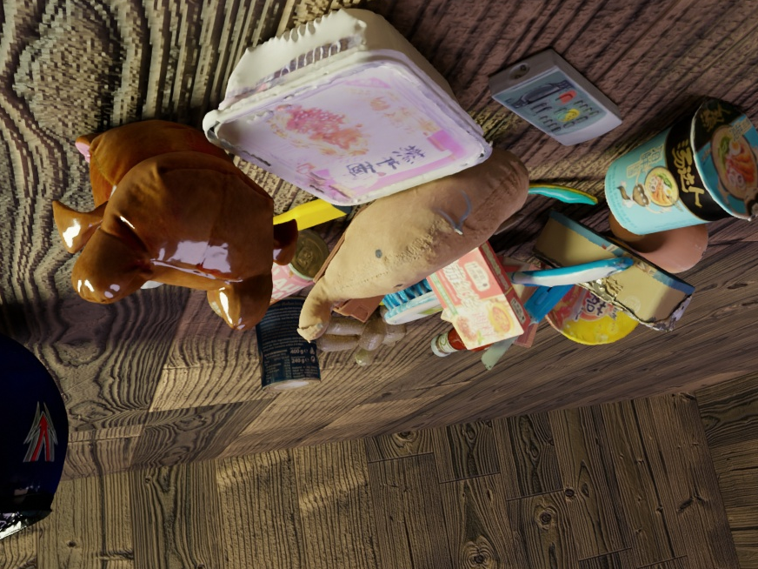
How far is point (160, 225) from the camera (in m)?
0.455
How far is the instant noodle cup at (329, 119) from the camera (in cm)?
53.2
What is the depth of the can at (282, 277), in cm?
82.7
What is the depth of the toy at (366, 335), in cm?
110.8
